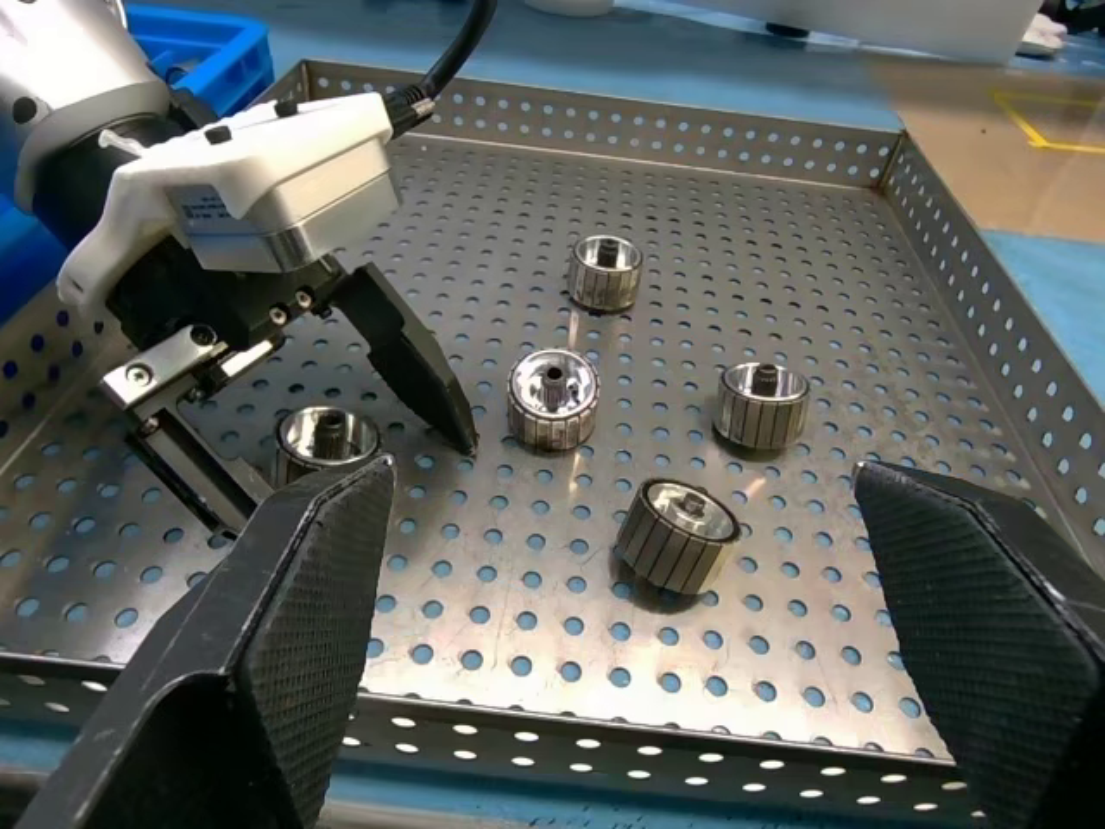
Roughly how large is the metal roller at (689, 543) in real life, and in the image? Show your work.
True size ≈ 3.3 cm
Endpoints: (630, 510), (723, 563)
Apparent size = √((723 − 630)² + (563 − 510)²) = 107 px
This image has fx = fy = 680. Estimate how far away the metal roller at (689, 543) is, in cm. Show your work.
Distance from the camera = focal length × true size ÷ apparent size = 680 × 3.3 ÷ 107 = 21.0 cm
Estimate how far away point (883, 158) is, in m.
0.46
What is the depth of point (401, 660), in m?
0.20
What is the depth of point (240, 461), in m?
0.21
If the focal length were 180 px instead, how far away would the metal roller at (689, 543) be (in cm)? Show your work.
Distance from the camera = focal length × true size ÷ apparent size = 180 × 3.3 ÷ 107 = 5.6 cm
